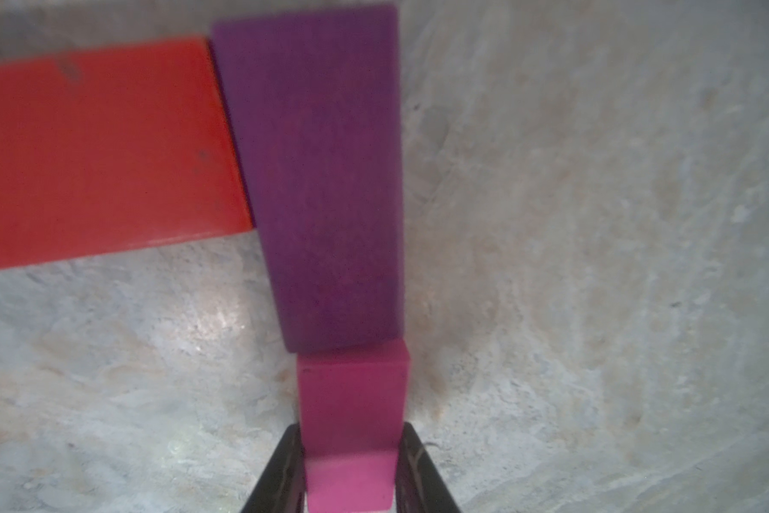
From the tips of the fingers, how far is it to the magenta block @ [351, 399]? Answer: I'd put it at 28mm.
